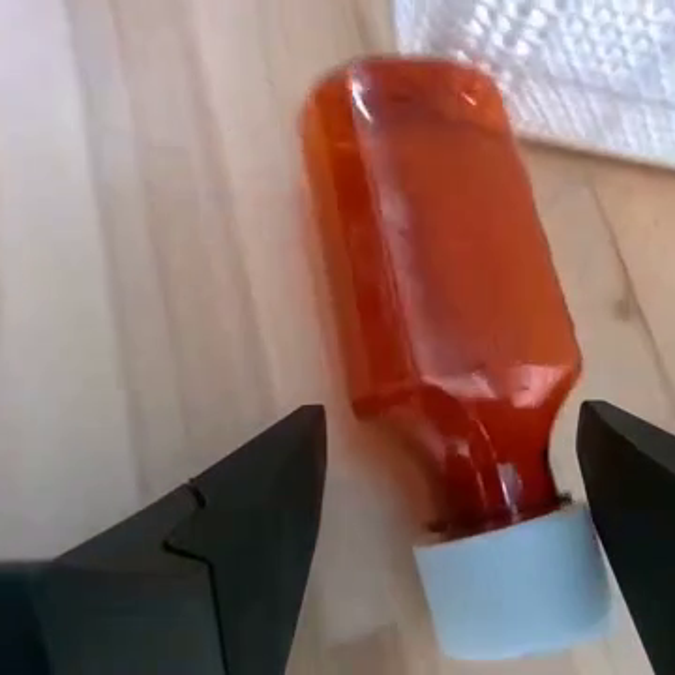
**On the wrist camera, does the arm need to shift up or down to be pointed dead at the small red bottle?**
up

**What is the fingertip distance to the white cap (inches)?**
1.0

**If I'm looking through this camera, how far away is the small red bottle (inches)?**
3.8

